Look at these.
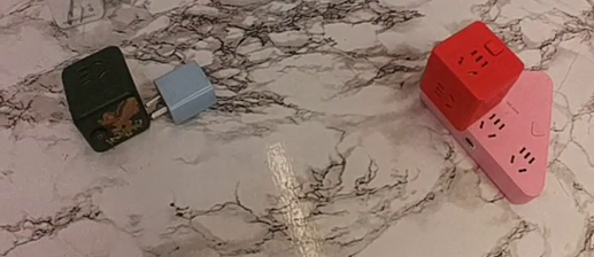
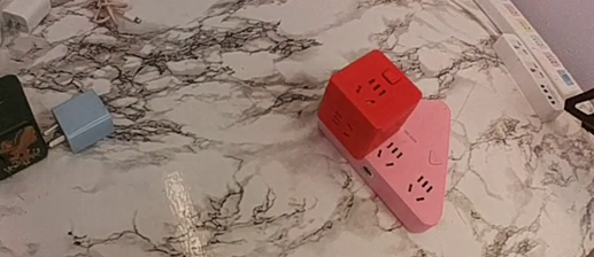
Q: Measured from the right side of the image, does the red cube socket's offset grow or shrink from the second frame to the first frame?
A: Shrink
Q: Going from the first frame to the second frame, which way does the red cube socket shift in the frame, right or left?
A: Left
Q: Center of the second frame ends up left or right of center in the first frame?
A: Right
